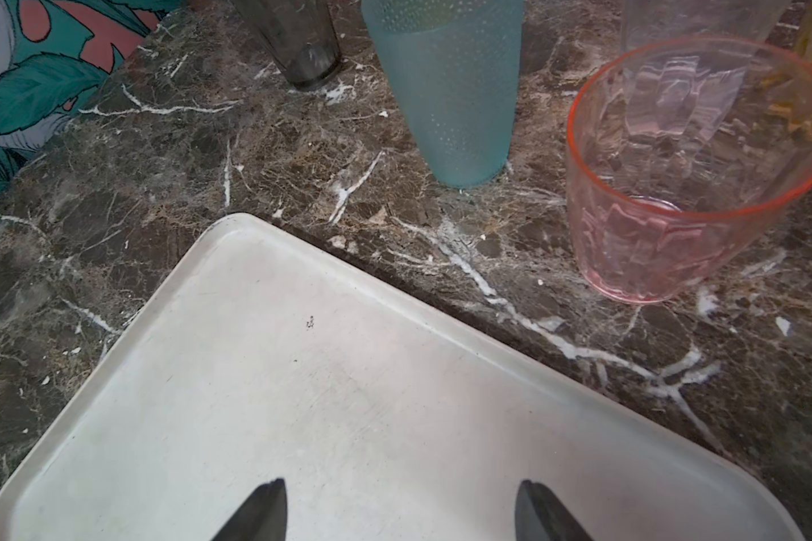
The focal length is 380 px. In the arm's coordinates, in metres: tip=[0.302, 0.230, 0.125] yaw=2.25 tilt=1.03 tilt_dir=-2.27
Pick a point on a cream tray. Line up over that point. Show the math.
Cream tray: pixel (270, 404)
Spot straight below the gripper: (460, 515)
Gap right in the image ≈ -0.114 m
Gap up in the image ≈ 0.058 m
Image right, in the arm's axes = (cos(yaw), sin(yaw)) = (cos(2.25), sin(2.25)) = (-0.628, 0.778)
Image up, in the arm's axes = (-sin(yaw), cos(yaw)) = (-0.778, -0.628)
Move = gap right × image right + gap up × image up = -0.114 × (-0.628, 0.778) + 0.058 × (-0.778, -0.628) = (0.026, -0.125) m
Goal = tip + move = (0.302, 0.230) + (0.026, -0.125) = (0.328, 0.105) m
Distance to move = √(0.026² + (-0.125)²) = 0.128 m
Lined up to begin with (within 0.02 m)? 0.128 ≥ 0.02, so no
